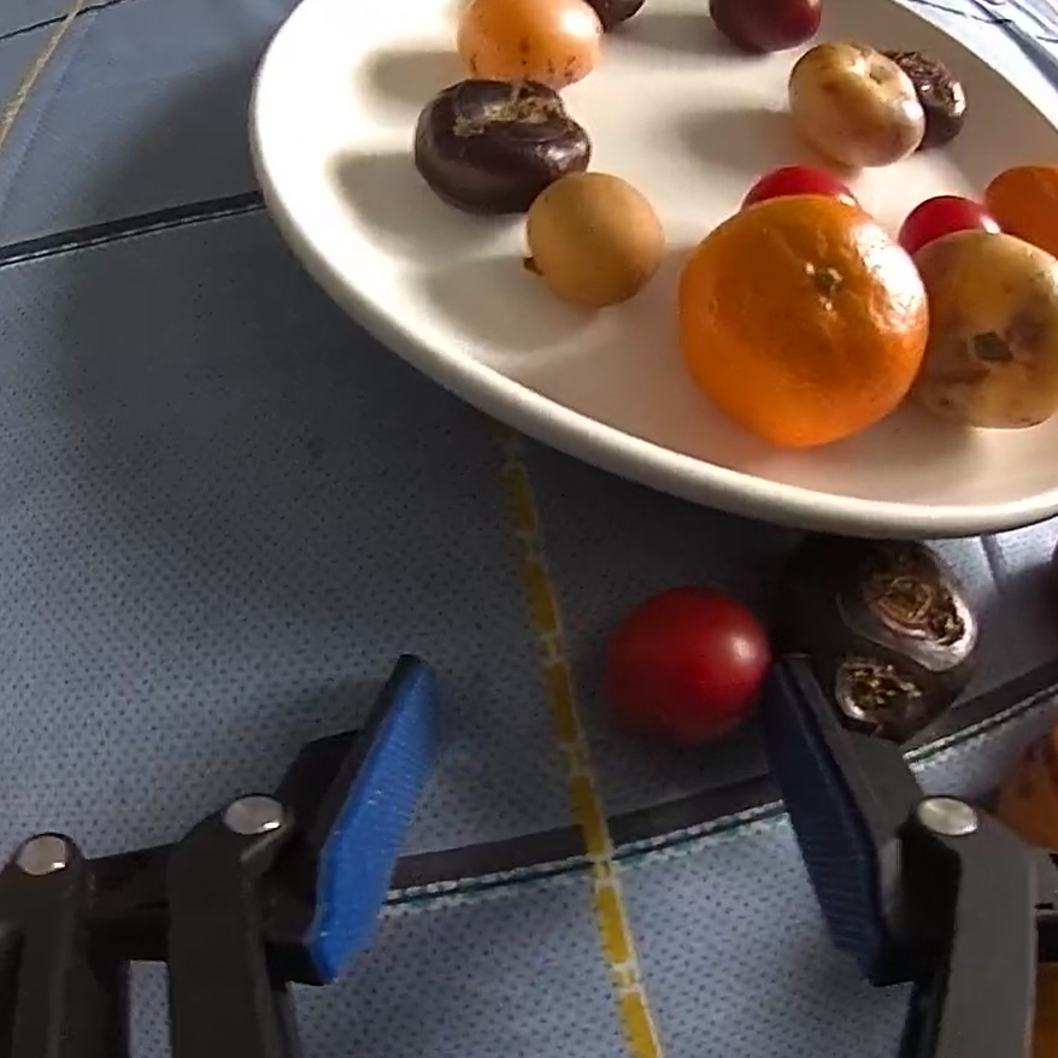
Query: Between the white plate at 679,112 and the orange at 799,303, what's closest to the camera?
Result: Pretty sure it's the orange.
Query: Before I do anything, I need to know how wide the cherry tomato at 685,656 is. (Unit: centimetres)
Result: Probably around 2.5 cm.
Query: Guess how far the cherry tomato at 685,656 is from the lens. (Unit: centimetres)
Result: Close to 11.1 cm.
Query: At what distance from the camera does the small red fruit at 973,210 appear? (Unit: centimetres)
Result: Depth: 16.0 cm.
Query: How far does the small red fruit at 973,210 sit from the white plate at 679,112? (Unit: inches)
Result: That's roughly 3.6 in.
